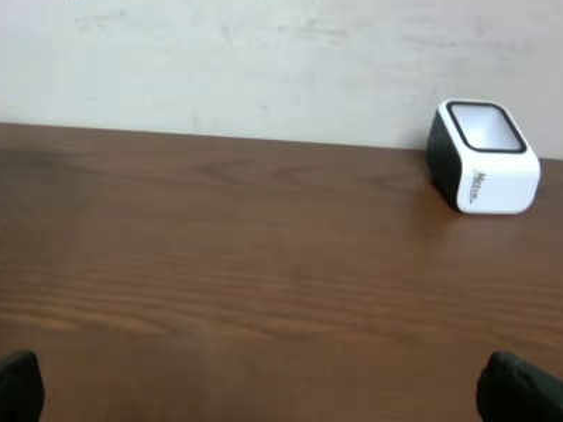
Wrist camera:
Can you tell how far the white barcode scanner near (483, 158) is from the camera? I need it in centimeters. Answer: 45.8 centimeters
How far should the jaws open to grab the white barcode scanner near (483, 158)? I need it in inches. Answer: 4.5 inches
